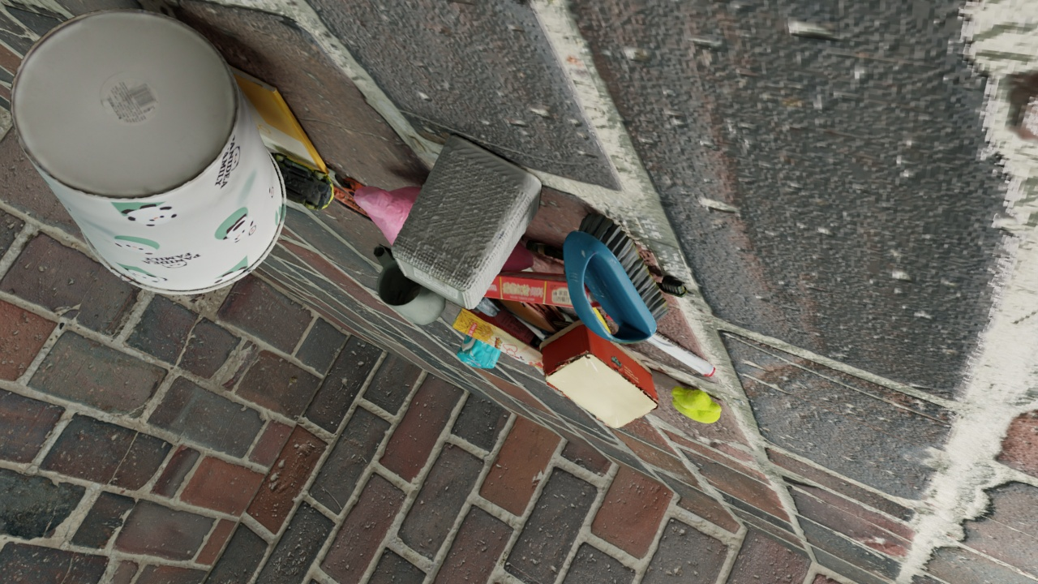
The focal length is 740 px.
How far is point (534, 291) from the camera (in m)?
0.756
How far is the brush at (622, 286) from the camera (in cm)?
65.7
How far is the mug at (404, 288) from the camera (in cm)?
123.4
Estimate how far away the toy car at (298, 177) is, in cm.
92.6
